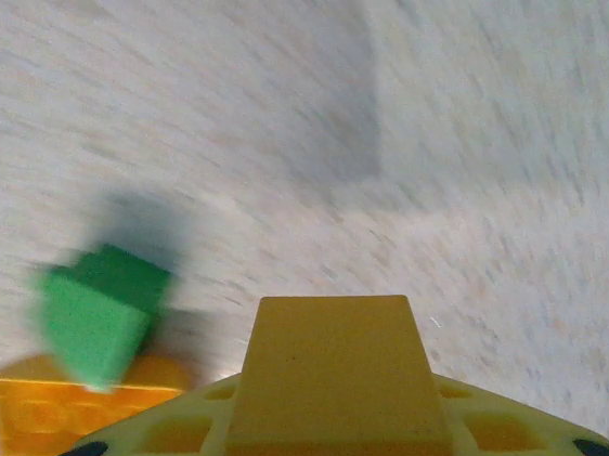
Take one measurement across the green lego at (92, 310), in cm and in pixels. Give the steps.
Physical size ≈ 4.1 cm
Opposite edges: (61, 361), (129, 251)
Apparent size = sqrt((129 - 61)^2 + (361 - 251)^2) = 129 px
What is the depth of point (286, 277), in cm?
15.3
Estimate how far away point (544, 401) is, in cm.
16.5
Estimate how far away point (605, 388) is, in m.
0.16
